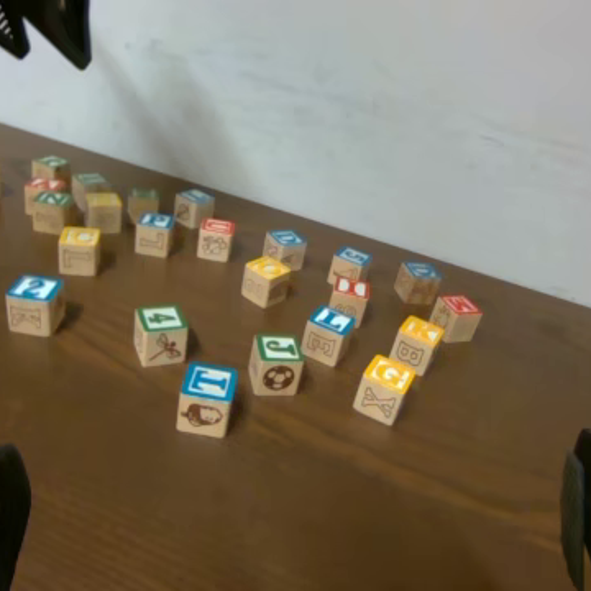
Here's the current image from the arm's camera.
the blue-edged cube seen at (207, 388) distance from viewpoint: 0.315m.
gripper lateral delta to the yellow-faced cube seen at (386, 380): 0.064m right.
left/right shift for the blue-edged cube seen at (207, 388): 0.049m left.
